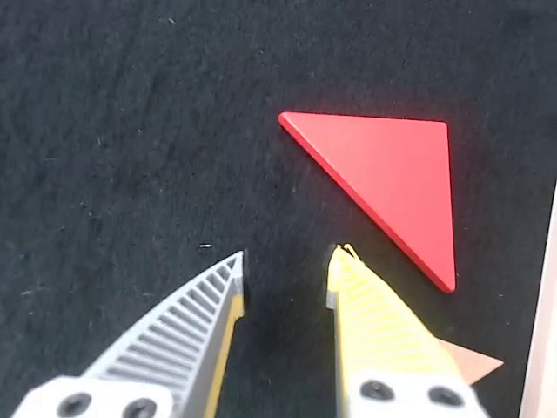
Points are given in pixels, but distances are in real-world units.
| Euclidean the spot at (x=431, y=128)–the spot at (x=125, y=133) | 122 mm |
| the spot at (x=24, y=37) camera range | 153 mm |
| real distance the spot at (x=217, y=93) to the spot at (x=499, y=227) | 129 mm |
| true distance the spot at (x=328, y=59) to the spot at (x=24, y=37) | 121 mm |
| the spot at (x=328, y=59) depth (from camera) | 168 mm |
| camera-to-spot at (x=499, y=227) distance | 165 mm |
